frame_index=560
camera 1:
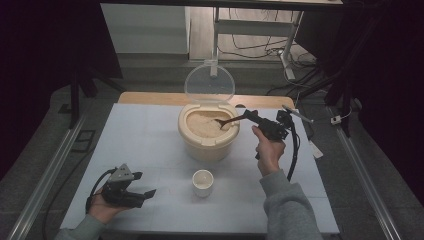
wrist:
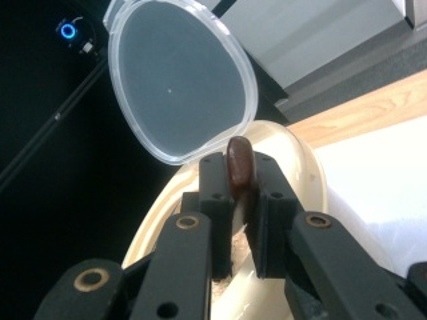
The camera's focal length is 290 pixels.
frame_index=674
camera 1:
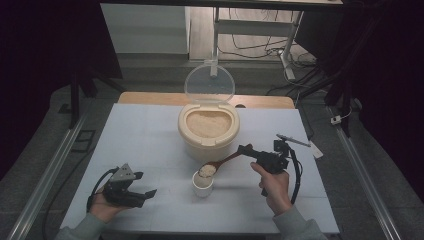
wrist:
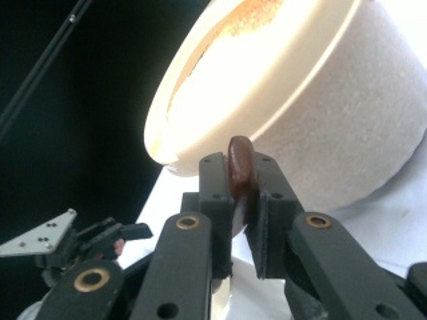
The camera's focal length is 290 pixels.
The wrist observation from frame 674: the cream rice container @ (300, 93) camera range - 0.135 metres
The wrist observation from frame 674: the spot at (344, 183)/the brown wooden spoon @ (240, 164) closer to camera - The brown wooden spoon @ (240, 164)
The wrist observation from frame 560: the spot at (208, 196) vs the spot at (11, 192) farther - The spot at (11, 192)
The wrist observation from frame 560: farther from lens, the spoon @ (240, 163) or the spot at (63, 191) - The spot at (63, 191)
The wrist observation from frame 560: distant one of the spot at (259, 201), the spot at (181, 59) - The spot at (181, 59)
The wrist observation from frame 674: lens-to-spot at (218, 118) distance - 0.144 metres
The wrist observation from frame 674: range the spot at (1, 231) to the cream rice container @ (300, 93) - 1.170 metres
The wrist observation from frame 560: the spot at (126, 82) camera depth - 0.267 metres
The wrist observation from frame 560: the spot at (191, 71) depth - 0.209 metres
